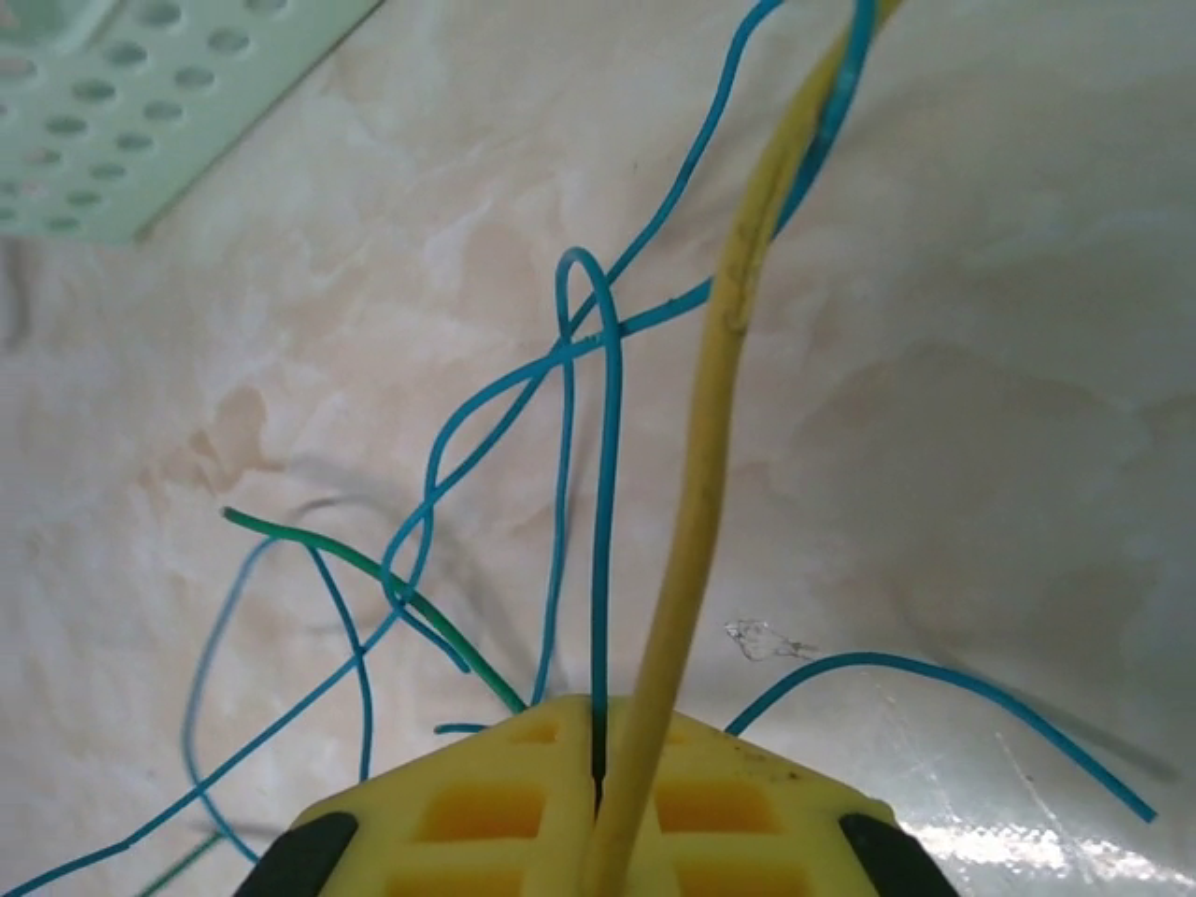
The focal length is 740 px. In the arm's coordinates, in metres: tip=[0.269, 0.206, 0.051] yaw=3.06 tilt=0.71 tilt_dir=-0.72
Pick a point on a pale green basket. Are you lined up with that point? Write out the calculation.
Pale green basket: at (126, 94)
Where the gripper would land if lowered vertically: (739, 647)
Gap right in the picture ≈ -0.131 m
Gap up in the picture ≈ 0.114 m
Picture right, in the arm's axes = (cos(yaw), sin(yaw)) = (cos(3.06), sin(3.06)) = (-0.997, 0.082)
Picture up, in the arm's axes = (-sin(yaw), cos(yaw)) = (-0.082, -0.997)
Move = gap right × picture right + gap up × picture up = -0.131 × (-0.997, 0.082) + 0.114 × (-0.082, -0.997) = (0.121, -0.124) m
Goal = tip + move = (0.269, 0.206) + (0.121, -0.124) = (0.390, 0.082) m
Distance to move = √(0.121² + (-0.124)²) = 0.173 m
Lined up (within 0.02 m)? 0.173 ≥ 0.02, so no
